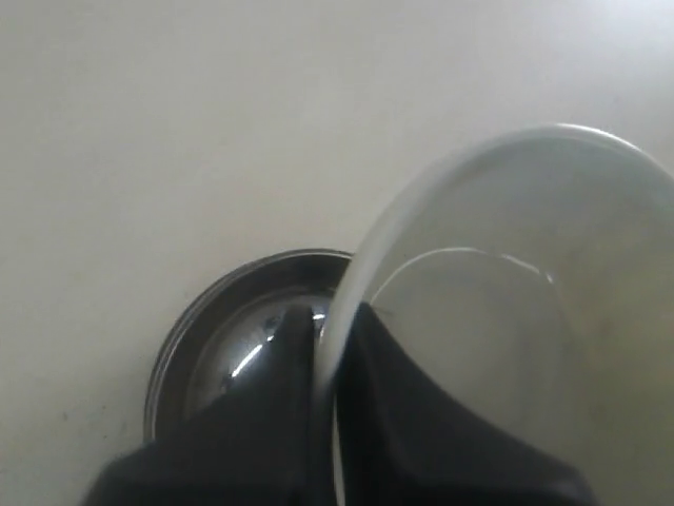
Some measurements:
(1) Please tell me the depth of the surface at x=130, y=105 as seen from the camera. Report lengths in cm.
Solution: 29.5 cm
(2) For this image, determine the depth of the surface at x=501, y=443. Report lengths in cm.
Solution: 6.7 cm
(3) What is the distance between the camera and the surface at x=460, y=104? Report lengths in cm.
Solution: 36.5 cm
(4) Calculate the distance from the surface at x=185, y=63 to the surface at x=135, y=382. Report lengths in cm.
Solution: 18.2 cm
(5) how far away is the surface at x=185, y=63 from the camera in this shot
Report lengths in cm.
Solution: 31.0 cm
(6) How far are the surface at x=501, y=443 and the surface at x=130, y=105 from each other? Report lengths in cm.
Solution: 28.3 cm
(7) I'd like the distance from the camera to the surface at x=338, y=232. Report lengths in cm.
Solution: 31.9 cm
